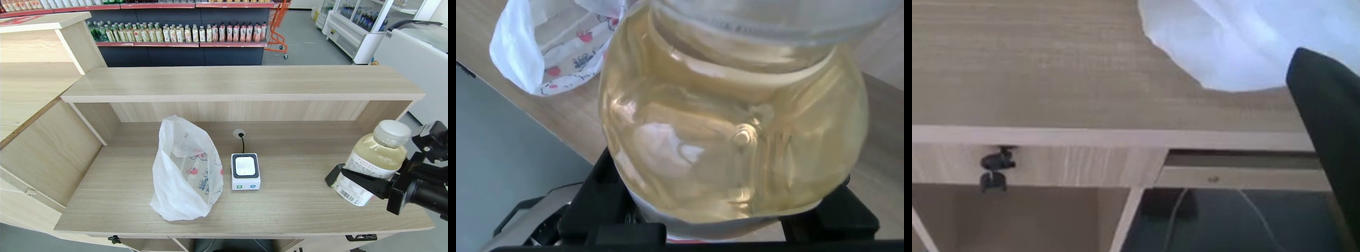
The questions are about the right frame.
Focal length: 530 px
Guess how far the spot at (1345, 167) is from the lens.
Approximately 11.6cm.
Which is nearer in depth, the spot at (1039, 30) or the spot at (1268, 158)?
Pretty sure it's the spot at (1039, 30).
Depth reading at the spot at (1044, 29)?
I'd estimate 46.0cm.
